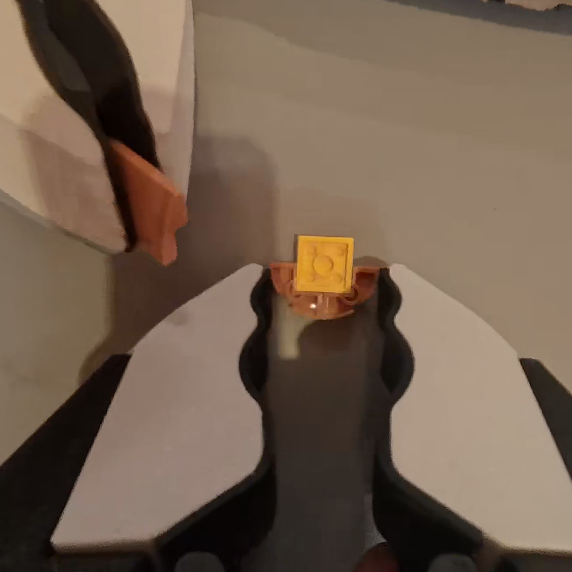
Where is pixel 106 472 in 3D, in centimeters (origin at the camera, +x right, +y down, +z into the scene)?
(-2.6, 2.7, 7.2)

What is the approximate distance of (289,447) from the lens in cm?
14.4

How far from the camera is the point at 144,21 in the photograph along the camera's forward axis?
95 mm

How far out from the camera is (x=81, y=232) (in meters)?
0.096

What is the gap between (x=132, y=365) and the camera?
9.3 cm

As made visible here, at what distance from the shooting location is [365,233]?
15.1 centimetres

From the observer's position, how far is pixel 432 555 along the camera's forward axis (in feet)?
0.222

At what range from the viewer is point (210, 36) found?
15.7cm

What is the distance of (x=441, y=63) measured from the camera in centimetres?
15.8

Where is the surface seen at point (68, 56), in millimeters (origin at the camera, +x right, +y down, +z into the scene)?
(-54, -57, 131)

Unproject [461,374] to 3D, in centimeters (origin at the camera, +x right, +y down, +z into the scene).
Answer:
(3.3, 1.7, 8.7)

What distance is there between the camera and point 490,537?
0.060 metres
